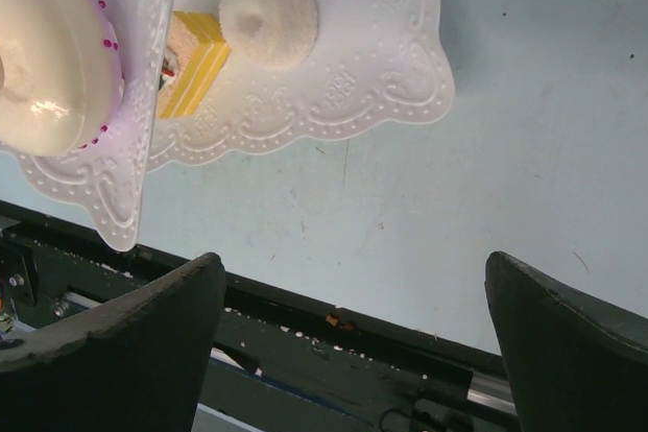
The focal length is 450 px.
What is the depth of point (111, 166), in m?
0.178
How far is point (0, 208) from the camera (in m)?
0.468
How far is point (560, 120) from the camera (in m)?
0.234
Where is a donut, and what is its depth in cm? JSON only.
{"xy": [23, 54], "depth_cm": 13.3}
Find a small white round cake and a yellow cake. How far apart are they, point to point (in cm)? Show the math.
Small white round cake: at (267, 18), depth: about 24.4 cm
Yellow cake: at (190, 65), depth: about 26.7 cm
Difference across the image: about 5.4 cm
Depth difference = 26.7 - 24.4 = 2.3 cm
Straight-line distance = sqrt(difference across the image^2 + depth difference^2) = sqrt(5.4^2 + 2.3^2) = 5.9 cm
